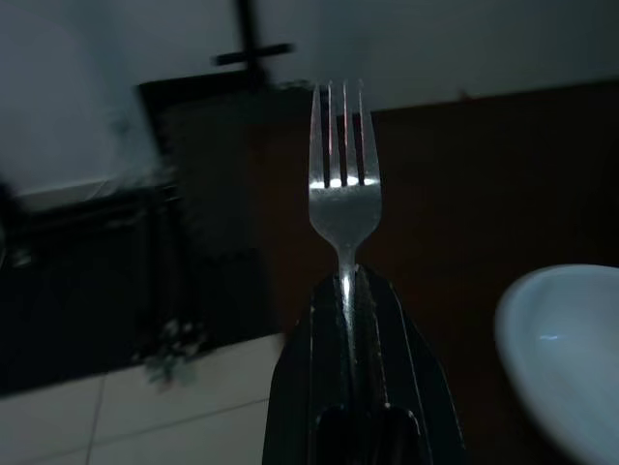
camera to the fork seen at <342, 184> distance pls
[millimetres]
roughly 126 millimetres
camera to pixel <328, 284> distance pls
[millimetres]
roughly 100 millimetres
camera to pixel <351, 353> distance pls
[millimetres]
roughly 86 millimetres
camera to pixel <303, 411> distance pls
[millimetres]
roughly 67 millimetres
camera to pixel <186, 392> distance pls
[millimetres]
roughly 878 millimetres
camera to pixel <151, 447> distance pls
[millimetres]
roughly 806 millimetres
